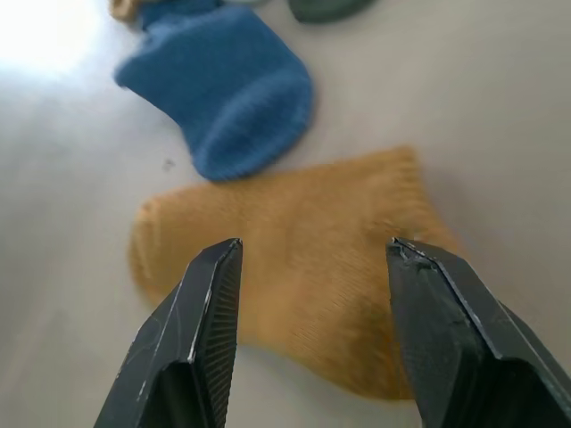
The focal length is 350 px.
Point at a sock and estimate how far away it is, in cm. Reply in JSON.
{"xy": [215, 69], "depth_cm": 19.6}
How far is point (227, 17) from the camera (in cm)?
19.1
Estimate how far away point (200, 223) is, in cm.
16.9
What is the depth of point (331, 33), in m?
0.193
